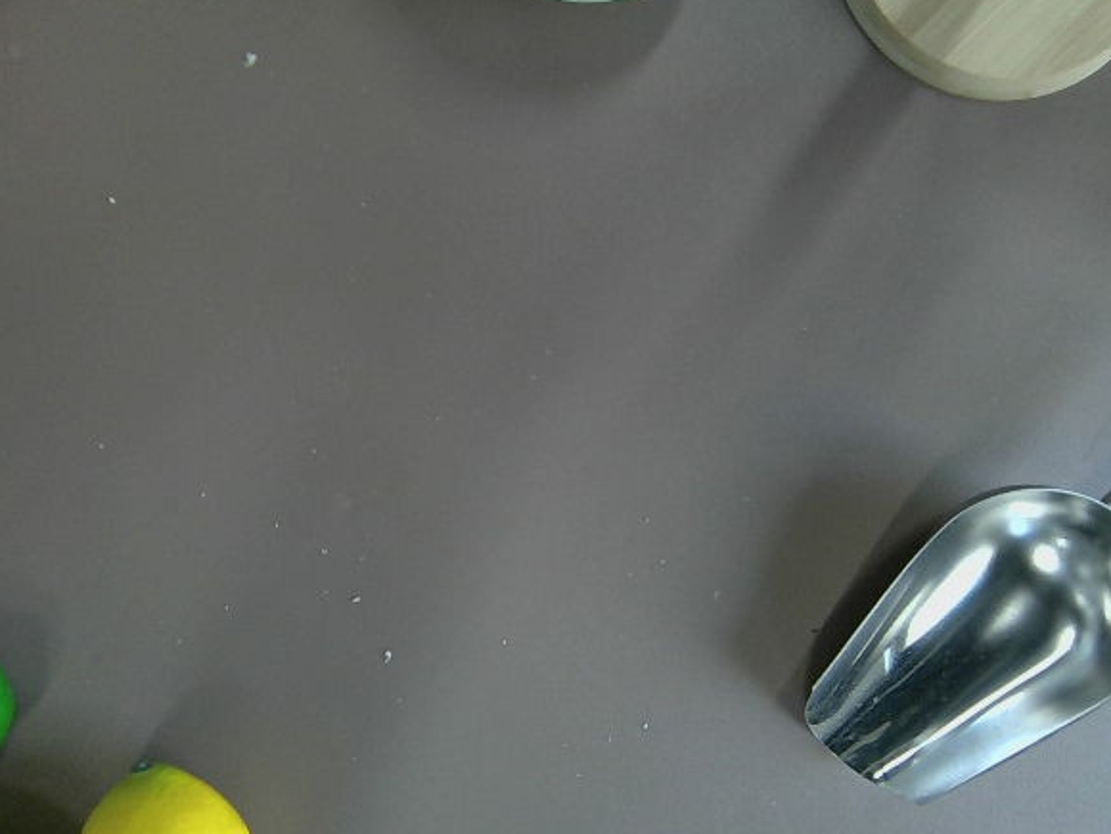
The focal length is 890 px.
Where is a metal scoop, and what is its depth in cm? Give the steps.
Position in the image: (1027, 612)
Opposite edges: (954, 518), (1070, 721)
Size in the image = √((1070 - 954)² + (721 - 518)²) = 234 px
Real size ≈ 9.7 cm
Distance = focal length × real size / size in the image = 890 × 9.7 / 234 = 36.9 cm
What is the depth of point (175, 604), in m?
0.37
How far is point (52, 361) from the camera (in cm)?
36.7
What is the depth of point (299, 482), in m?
0.37
